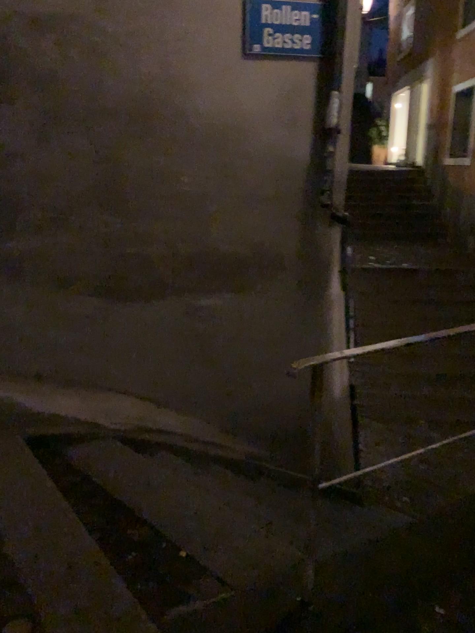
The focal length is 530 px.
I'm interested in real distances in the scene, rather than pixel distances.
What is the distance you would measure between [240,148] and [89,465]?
6.60ft

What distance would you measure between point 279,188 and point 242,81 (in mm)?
666

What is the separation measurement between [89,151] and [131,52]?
60 cm

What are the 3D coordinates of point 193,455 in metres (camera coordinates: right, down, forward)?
(-0.26, 0.88, 3.18)

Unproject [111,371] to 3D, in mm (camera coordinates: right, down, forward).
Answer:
(-826, 405, 3473)

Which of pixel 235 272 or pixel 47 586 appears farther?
pixel 235 272

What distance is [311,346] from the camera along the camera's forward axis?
371 centimetres

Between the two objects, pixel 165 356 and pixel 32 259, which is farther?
pixel 165 356

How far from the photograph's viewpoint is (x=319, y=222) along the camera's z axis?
346cm

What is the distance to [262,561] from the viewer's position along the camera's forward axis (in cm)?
200

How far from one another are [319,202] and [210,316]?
1.03 metres

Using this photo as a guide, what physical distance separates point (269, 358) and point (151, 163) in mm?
1531

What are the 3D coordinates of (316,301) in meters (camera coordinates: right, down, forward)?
(0.55, -0.05, 3.62)

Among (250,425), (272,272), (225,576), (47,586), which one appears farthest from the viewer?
(250,425)

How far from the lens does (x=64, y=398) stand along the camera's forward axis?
3.25 meters

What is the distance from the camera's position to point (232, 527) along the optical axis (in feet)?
7.26

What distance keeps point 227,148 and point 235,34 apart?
629 millimetres

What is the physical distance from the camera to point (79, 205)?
3.13 metres

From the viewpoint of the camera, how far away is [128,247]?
326 centimetres

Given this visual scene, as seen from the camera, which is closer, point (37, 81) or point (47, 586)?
point (47, 586)

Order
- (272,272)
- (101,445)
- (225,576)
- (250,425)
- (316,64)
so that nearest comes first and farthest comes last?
(225,576) → (101,445) → (316,64) → (272,272) → (250,425)

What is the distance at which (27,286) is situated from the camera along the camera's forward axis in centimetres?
322

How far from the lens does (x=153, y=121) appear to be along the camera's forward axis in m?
3.08
